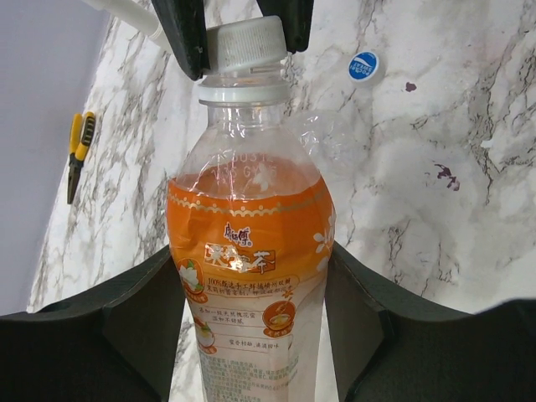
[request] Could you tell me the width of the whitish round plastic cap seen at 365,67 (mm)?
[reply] 31 millimetres
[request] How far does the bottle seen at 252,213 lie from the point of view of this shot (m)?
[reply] I'd estimate 0.101 metres.
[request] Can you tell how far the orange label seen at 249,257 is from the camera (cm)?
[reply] Depth: 10.2 centimetres.
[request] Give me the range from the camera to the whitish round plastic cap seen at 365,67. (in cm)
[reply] About 28.2 centimetres from the camera.
